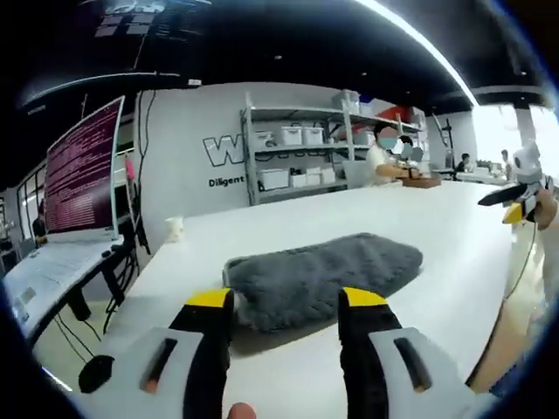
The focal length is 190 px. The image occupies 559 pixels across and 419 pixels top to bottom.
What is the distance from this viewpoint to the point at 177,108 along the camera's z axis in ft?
7.139

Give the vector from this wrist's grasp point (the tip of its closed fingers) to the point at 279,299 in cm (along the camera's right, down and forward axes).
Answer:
(-0.2, 6.0, 8.1)

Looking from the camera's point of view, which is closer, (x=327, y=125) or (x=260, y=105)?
(x=260, y=105)

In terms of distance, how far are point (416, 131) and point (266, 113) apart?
4.016 m

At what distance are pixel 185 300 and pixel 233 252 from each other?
0.209 metres

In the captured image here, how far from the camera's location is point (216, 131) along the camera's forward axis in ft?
8.188

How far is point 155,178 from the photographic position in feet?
7.207

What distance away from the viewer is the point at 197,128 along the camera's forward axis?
238.0 cm

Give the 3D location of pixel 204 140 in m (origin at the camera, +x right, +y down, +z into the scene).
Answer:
(-1.169, -1.028, 2.451)

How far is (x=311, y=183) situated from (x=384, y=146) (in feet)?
4.374

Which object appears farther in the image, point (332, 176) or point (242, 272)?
point (332, 176)

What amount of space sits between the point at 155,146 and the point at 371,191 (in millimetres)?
2774

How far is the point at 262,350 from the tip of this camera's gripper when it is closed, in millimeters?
121

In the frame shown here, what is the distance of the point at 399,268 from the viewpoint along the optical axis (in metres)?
0.238

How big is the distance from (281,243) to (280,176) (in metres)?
2.139

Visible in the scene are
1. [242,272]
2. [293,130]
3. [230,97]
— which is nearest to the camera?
[242,272]

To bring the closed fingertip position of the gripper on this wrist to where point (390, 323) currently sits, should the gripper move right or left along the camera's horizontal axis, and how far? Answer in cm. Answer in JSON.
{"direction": "right", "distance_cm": 5.0}

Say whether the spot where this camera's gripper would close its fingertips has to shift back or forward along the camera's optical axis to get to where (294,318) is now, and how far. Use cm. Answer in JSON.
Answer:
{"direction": "forward", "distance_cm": 6.1}

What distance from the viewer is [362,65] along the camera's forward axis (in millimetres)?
2309

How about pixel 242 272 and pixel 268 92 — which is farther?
pixel 268 92

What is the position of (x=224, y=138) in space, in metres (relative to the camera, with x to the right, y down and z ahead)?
(-0.883, -1.069, 2.563)

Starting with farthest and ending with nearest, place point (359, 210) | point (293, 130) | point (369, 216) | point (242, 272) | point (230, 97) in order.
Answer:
point (230, 97)
point (293, 130)
point (359, 210)
point (369, 216)
point (242, 272)

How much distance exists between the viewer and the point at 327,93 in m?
3.047

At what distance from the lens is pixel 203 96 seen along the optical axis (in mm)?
2310

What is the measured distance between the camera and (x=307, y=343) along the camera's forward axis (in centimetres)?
17.1

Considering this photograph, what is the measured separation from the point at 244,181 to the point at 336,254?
2577 millimetres

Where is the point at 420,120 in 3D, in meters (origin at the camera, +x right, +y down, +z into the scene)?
(3.846, -2.491, 3.659)
